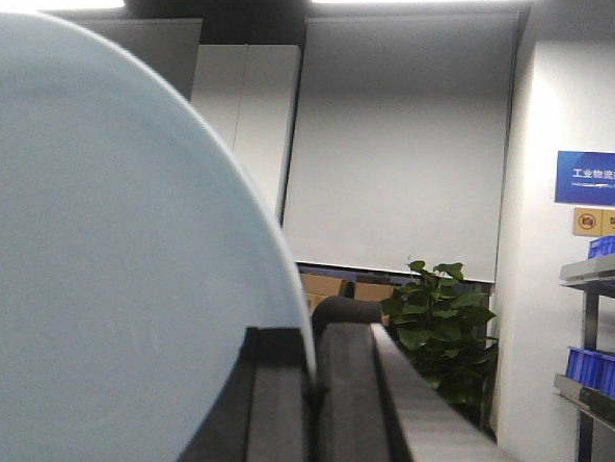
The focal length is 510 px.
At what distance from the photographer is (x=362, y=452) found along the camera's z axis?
0.076 meters

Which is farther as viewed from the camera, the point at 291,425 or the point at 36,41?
the point at 36,41

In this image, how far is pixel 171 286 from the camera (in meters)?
0.131

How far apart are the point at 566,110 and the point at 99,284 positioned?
2694 mm

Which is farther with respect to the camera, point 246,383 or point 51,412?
point 51,412

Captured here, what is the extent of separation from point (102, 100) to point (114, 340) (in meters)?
0.062

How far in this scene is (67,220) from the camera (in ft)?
0.462

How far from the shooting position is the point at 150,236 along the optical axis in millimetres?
133

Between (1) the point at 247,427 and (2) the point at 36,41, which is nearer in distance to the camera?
(1) the point at 247,427

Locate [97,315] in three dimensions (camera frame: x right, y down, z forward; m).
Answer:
(-0.056, 0.023, 0.139)

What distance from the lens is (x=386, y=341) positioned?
104mm

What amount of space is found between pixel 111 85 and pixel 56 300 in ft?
0.197

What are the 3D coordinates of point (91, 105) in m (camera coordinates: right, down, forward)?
(-0.056, -0.033, 0.134)

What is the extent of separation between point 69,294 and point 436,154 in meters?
3.043

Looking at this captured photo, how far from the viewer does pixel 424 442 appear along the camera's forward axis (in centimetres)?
7.2

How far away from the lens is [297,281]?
11.0 centimetres

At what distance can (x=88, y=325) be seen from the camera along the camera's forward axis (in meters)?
0.140

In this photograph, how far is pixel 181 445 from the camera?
129mm

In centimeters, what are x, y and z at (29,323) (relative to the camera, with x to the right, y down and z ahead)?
(-7.6, 2.5, 14.3)

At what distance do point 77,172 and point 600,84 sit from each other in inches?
108.83
